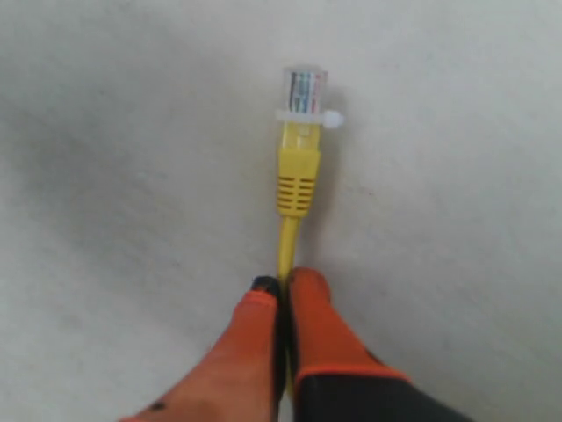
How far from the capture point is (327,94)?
12.4 centimetres

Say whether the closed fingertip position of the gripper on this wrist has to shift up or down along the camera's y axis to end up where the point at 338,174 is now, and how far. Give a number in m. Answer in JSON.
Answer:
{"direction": "up", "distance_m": 0.039}

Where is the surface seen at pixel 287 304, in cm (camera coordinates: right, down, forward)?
(0.2, 2.7, 10.6)

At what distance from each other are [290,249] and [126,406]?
8.8cm

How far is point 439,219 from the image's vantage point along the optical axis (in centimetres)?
13.2

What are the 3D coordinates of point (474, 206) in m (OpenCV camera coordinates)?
(0.058, 0.004, 0.130)

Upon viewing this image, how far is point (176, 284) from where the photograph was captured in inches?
5.53

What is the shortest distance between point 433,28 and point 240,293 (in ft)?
0.32

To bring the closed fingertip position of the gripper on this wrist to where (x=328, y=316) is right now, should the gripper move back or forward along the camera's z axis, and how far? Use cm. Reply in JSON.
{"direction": "back", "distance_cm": 2.8}

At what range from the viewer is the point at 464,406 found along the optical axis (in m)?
0.15

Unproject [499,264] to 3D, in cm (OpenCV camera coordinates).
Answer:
(6.8, 2.2, 13.5)

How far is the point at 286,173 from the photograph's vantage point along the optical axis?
114 millimetres

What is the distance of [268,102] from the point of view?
4.94 inches

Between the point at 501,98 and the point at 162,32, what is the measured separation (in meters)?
0.10

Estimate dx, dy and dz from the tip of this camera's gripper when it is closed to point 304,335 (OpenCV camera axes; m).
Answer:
(0.003, -0.006, -0.035)

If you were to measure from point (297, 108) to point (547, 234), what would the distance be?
0.282ft

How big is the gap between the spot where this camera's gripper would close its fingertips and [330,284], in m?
0.02

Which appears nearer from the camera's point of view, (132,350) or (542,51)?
(542,51)

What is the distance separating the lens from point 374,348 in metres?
0.14

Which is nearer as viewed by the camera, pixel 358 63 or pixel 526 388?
pixel 358 63

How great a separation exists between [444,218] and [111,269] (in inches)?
4.15

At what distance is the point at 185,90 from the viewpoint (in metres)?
0.13

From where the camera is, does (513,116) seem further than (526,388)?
No

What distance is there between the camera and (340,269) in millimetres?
137

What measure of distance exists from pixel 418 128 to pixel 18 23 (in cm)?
11.7
